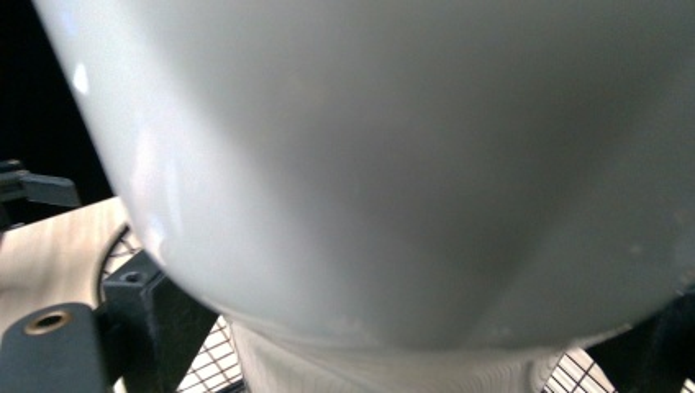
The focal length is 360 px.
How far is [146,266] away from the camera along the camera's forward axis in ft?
0.222

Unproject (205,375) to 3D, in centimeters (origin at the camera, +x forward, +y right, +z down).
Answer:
(25.1, -10.0, 12.8)

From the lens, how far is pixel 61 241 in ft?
1.221

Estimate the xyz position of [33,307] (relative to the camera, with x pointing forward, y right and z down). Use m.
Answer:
(0.309, -0.274, 0.097)

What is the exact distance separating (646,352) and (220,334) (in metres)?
0.274

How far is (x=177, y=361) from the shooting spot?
6.9 cm

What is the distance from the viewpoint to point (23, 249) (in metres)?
0.366

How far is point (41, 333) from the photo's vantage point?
5.5cm

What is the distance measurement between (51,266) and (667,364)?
1.472ft

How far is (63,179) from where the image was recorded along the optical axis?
303 mm

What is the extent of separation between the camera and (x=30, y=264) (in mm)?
349

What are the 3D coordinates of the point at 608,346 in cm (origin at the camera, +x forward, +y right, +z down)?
(7.2, 5.4, 3.1)

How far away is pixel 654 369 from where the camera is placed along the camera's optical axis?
2.46 inches

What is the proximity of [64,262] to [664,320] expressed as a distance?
442 mm

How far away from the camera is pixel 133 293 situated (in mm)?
61

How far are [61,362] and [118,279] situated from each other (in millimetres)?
15
